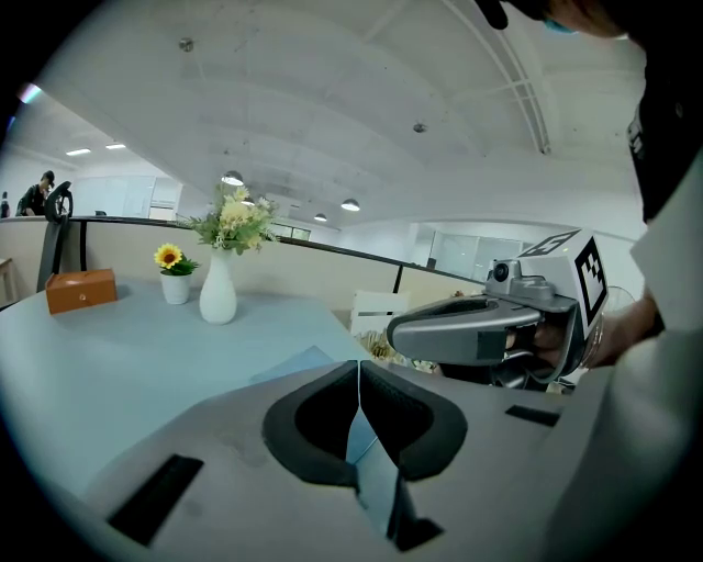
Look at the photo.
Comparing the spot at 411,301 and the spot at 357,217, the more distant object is the spot at 357,217.
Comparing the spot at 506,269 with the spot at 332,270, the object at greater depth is the spot at 332,270.
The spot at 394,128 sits 255 cm from the camera.
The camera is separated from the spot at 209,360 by 24 cm.
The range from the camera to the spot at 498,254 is 356 cm.
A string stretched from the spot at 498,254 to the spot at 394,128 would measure 391 cm.
